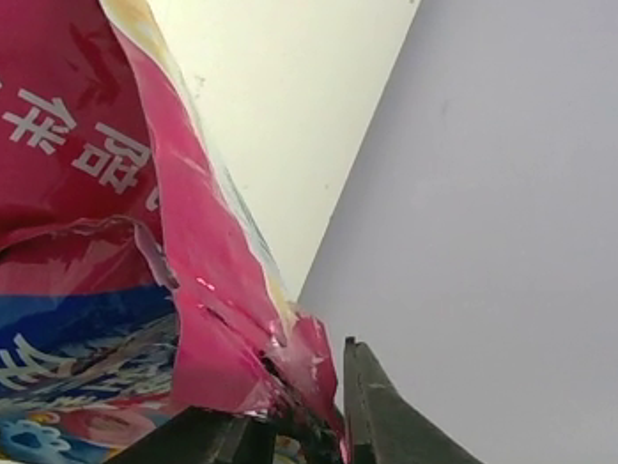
The spot at pixel (227, 268) is how far from the camera? A rough figure will do. -> about 4in
Which has the larger depth value, the spot at pixel (34, 68) or the spot at pixel (255, 94)? -> the spot at pixel (255, 94)
From the camera, how far is the spot at pixel (482, 64)? A rough figure will do. -> about 35in
